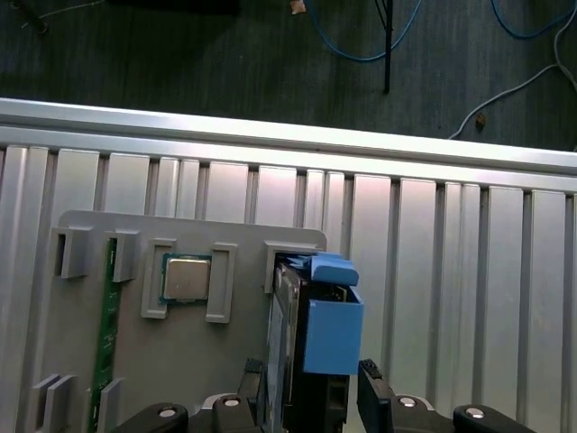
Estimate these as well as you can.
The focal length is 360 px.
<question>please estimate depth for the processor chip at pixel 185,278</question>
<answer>26.1 cm</answer>
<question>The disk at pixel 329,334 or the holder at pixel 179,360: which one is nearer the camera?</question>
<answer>the disk</answer>
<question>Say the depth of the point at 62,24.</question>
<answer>110.3 cm</answer>
